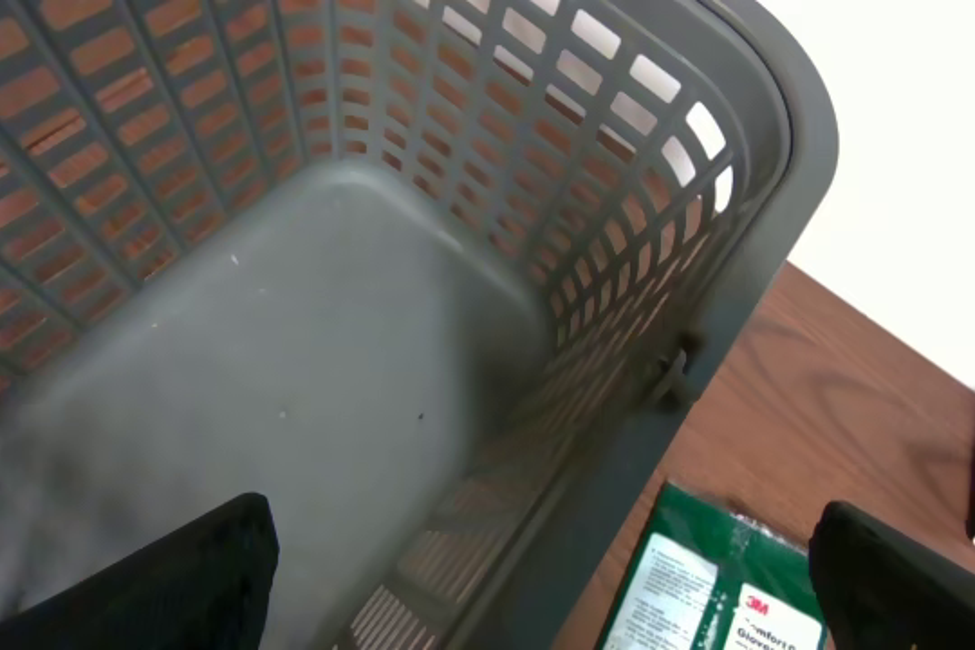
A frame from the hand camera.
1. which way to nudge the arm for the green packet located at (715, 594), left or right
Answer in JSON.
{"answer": "right"}
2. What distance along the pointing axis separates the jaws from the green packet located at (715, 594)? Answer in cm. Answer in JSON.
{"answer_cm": 20.8}
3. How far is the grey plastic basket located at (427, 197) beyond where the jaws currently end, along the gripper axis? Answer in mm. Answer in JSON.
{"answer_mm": 377}
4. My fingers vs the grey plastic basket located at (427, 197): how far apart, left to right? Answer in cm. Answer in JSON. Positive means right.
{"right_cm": -9.2}
